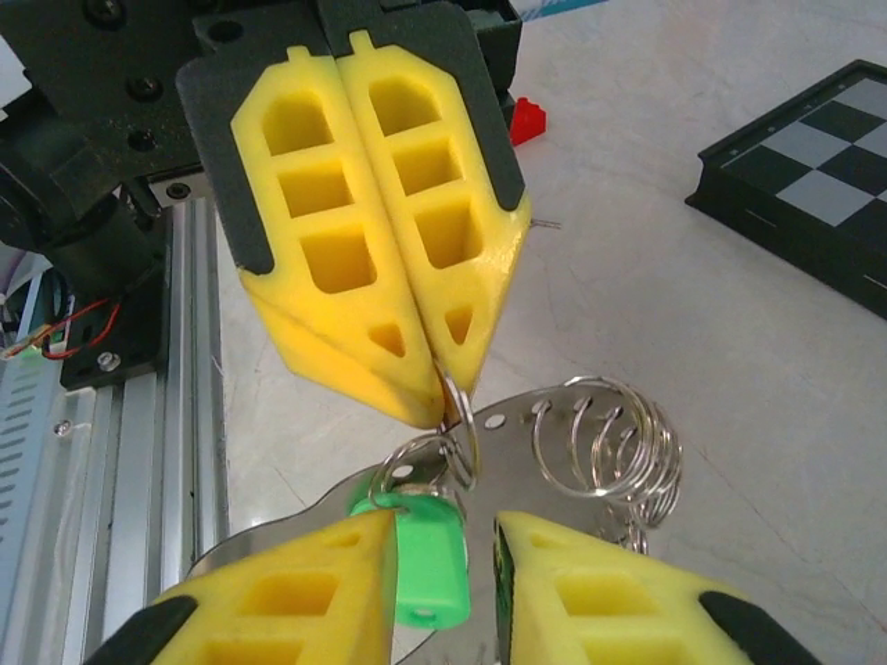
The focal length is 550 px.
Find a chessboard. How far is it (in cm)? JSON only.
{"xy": [796, 180], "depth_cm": 34.8}
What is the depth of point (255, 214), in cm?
8.7
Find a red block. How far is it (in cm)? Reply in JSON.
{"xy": [528, 123], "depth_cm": 47.1}
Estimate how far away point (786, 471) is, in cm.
27.6
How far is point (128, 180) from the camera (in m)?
0.125
